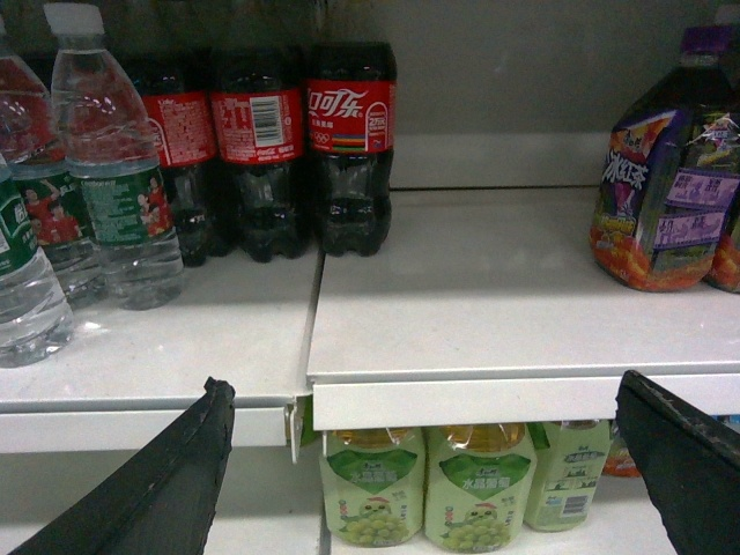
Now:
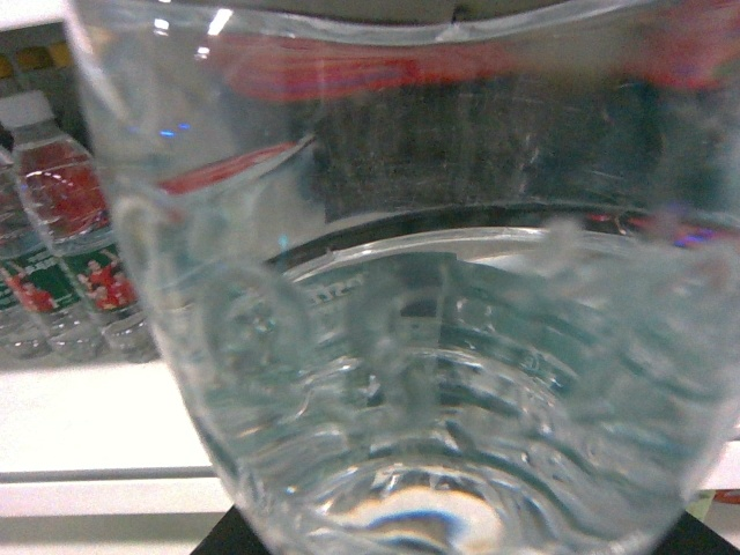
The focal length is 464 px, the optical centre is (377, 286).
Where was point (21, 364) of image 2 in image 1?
out of view
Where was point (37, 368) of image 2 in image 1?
out of view
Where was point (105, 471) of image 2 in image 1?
[19, 399]
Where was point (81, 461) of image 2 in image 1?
out of view
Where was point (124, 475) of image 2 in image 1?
[41, 404]
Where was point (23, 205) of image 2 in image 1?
out of view
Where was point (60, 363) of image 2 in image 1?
out of view
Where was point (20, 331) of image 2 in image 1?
out of view
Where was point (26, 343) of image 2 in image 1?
out of view
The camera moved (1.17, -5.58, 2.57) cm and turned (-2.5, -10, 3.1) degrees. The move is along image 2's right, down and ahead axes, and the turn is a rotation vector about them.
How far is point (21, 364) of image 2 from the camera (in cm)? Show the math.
In image 1: out of view, so can't triangulate
Depth ≈ 42.6 cm
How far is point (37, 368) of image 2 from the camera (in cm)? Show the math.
In image 1: out of view, so can't triangulate
Depth ≈ 41.7 cm
